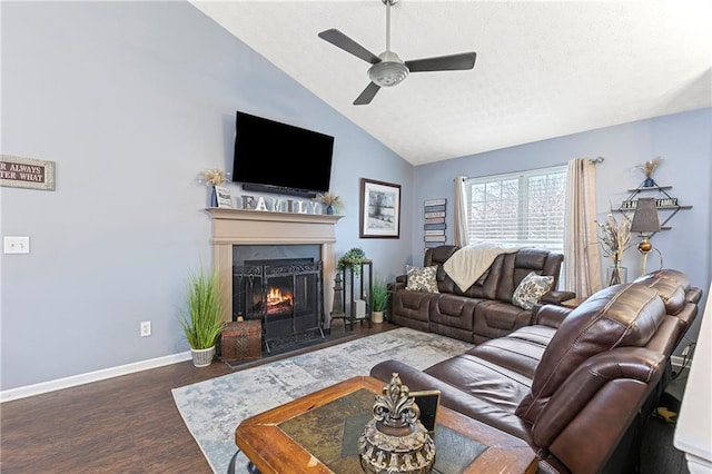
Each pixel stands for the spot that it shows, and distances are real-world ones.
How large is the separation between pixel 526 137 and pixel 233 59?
3.70 m

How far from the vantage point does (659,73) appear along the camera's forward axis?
2854 millimetres

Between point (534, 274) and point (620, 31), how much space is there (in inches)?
93.2

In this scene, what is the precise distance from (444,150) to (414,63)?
105 inches

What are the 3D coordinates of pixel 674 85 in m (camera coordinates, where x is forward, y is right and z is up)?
(2.94, 2.93, 1.40)

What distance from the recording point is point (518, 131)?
409cm

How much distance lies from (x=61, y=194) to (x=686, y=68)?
532 cm

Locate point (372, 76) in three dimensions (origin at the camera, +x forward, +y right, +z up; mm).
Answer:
(2412, 122, 1214)

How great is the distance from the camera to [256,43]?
11.6ft

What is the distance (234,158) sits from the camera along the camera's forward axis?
135 inches

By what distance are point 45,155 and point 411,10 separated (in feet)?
10.4

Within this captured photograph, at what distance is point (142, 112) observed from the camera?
293 cm

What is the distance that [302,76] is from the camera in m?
3.89

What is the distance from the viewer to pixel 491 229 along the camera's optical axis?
15.5 ft

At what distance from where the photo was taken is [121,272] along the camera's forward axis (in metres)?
2.83

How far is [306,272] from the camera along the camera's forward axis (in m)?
3.88

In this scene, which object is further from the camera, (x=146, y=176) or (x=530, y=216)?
(x=530, y=216)

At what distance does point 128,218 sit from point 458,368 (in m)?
2.97

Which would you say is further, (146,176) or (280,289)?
(280,289)

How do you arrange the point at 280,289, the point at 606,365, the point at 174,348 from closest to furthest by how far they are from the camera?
the point at 606,365 < the point at 174,348 < the point at 280,289

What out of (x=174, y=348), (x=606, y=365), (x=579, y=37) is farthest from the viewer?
(x=174, y=348)

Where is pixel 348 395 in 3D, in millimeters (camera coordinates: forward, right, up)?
(1412, -32, -701)

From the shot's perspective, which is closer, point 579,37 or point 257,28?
point 579,37
